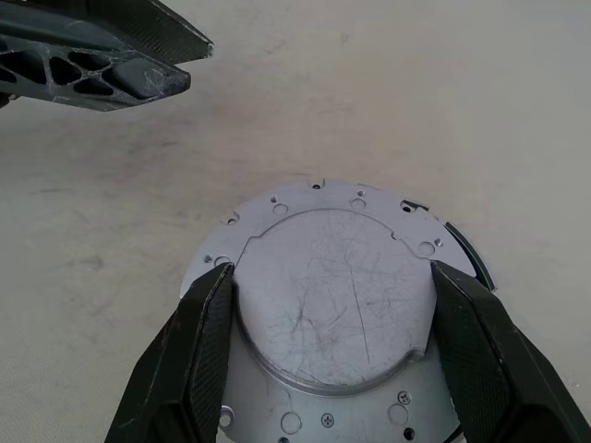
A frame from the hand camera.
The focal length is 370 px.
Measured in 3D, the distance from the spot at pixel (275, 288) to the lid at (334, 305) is 17mm.
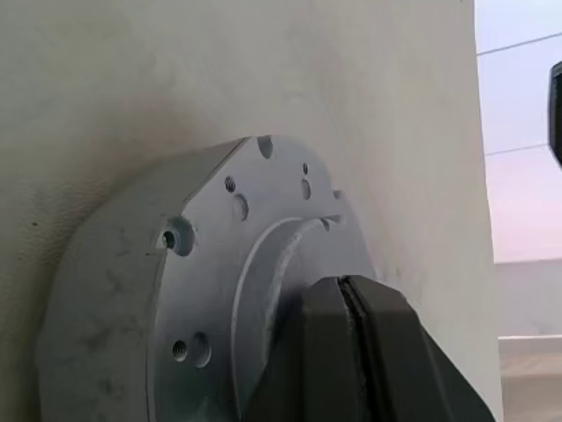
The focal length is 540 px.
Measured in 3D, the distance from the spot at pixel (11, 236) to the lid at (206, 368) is 40mm.
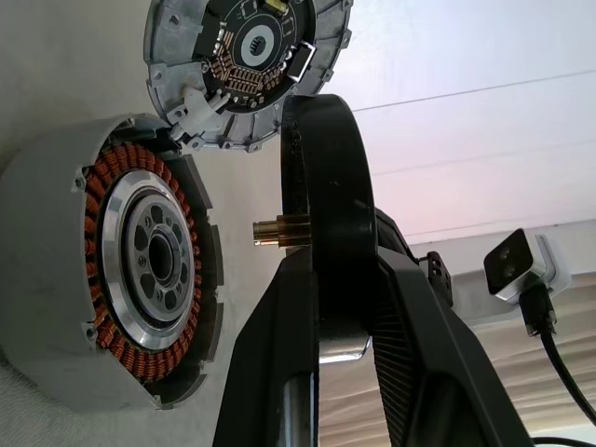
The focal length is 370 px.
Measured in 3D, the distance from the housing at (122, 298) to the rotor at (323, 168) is 68mm.
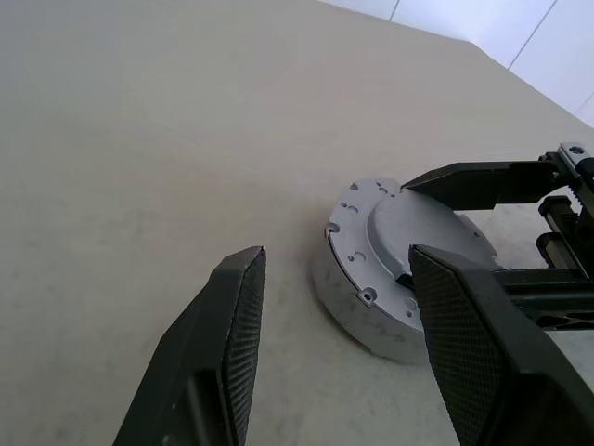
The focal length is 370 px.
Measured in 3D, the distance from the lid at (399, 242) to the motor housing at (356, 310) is 36mm.
